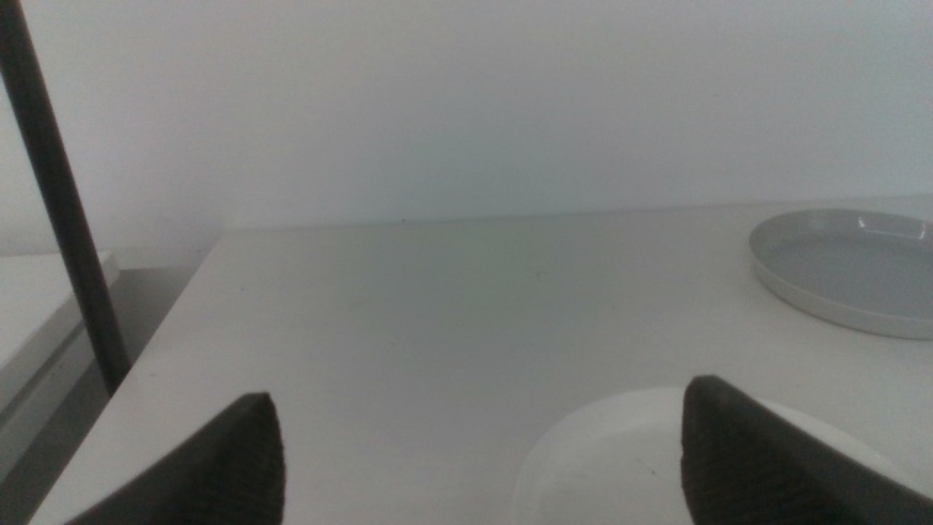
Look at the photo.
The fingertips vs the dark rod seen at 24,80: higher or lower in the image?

Lower.

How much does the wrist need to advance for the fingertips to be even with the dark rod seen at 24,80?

Roughly 26.9 centimetres.

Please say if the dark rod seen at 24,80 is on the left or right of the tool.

Left.

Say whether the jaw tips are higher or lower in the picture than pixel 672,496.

Higher.

